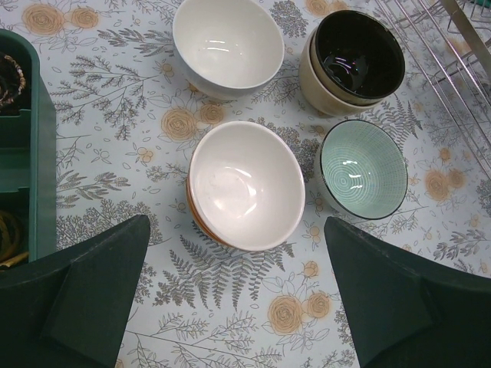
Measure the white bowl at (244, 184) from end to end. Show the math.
Real span ~ 11.5 cm
Edge pixels: (245, 121), (245, 250)
Span in pixels = 250 - 121 = 129 px
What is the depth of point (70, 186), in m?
0.289
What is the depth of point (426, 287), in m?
0.070
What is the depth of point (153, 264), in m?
0.293
